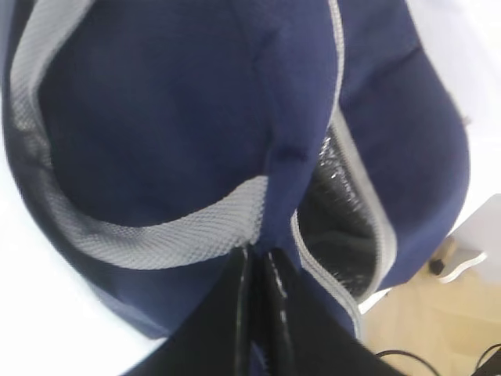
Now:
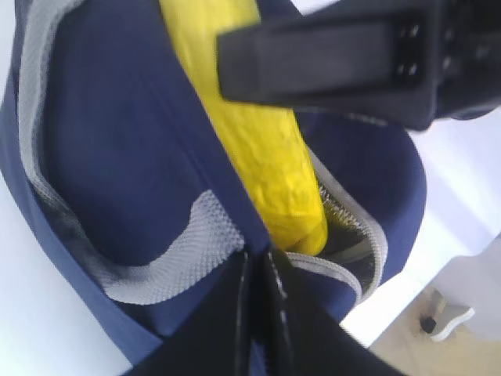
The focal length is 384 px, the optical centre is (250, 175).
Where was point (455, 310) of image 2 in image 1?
[466, 254]
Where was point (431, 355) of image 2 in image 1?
[437, 295]
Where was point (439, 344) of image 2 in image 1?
[446, 285]
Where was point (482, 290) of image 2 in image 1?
[497, 236]
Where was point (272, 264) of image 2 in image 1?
on the gripper
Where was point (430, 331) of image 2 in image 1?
[438, 273]
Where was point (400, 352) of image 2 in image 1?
[406, 291]
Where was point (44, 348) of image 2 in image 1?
[60, 266]
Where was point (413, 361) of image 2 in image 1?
[419, 300]
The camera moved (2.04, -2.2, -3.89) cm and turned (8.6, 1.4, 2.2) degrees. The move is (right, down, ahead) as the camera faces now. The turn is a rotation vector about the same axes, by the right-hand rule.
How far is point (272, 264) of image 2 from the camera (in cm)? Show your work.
Same point in image 1: it moves with the camera, so can't triangulate
Depth by eye ≈ 10.3 cm
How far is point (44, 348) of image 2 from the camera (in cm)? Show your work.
Same point in image 1: (60, 266)
Lens distortion: small
Corrected for the turn = (60, 266) rotated by (-8.6, -1.4, -2.2) degrees = (43, 339)
Disparity in y = 339 − 348 = -9 px, too small to triangulate
Depth by eye ≈ 28.4 cm
